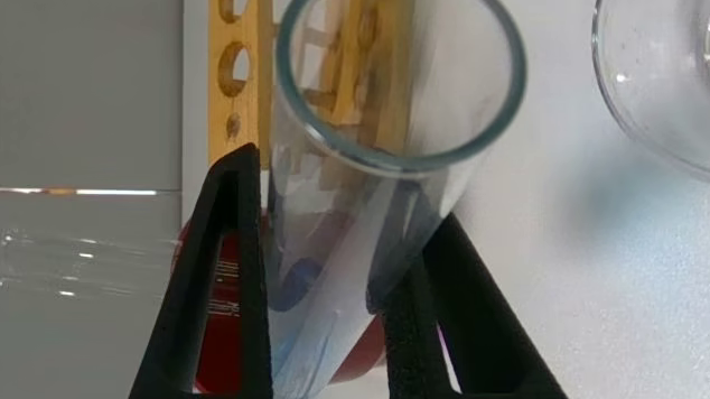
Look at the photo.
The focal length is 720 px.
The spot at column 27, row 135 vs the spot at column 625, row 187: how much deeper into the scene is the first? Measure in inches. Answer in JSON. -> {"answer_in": 6.4}
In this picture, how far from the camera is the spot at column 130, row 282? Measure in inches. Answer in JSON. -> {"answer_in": 18.8}
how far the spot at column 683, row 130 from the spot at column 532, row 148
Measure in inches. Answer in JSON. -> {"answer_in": 2.3}
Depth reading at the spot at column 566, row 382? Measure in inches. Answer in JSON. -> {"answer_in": 11.1}
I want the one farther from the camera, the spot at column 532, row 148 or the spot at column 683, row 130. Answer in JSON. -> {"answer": "spot at column 532, row 148"}
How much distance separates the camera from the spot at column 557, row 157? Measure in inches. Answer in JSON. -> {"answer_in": 11.2}
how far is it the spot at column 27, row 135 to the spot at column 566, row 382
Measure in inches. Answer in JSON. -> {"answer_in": 13.2}
